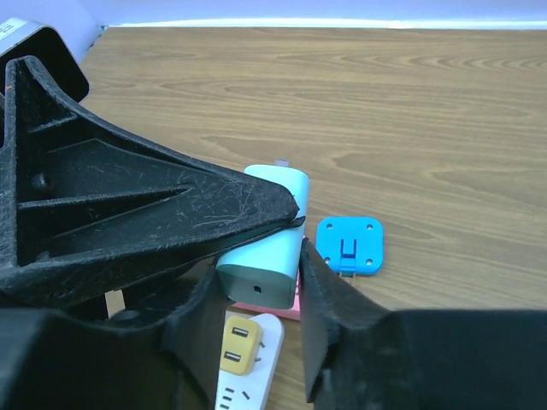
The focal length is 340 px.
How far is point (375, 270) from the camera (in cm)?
31.3
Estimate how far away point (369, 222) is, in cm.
33.4
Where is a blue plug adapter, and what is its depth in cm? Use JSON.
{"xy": [257, 271], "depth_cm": 11.0}
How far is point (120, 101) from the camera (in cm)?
55.7
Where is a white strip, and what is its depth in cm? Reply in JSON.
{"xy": [340, 23], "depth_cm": 51.1}
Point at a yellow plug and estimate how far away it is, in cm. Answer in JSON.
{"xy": [242, 337], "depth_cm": 25.1}
